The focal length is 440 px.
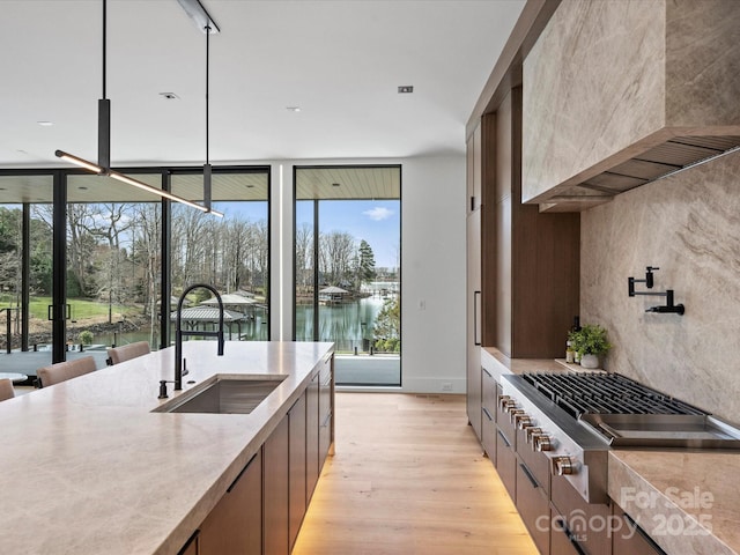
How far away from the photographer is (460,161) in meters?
5.26

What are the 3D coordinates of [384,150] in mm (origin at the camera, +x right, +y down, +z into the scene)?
(165, -1448, 5004)

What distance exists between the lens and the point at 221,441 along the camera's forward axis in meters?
1.31

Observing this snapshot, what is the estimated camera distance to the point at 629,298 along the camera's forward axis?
2215 mm

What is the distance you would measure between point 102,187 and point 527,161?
529cm

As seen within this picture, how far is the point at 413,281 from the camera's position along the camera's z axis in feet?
17.4

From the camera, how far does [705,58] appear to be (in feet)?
3.89

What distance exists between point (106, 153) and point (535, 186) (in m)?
1.99

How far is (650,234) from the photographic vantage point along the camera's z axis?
6.61 ft

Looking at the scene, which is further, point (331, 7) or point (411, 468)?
point (411, 468)

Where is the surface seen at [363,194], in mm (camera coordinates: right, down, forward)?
(-80, -1037, 5492)

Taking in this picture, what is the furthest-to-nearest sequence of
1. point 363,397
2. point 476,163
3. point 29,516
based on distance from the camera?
point 363,397 > point 476,163 > point 29,516

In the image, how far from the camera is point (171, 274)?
5504 mm

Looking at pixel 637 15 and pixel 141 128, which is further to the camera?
pixel 141 128

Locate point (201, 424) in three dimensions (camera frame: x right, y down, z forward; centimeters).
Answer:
(-56, 49, 146)

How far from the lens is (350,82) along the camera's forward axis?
319 cm

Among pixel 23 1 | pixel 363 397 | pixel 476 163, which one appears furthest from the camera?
pixel 363 397

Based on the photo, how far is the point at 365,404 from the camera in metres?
4.79

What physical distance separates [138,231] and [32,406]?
4.28m

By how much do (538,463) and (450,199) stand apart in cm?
379

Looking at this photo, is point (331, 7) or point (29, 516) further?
point (331, 7)

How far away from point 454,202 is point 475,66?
2383mm

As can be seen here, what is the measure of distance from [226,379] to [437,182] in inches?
149
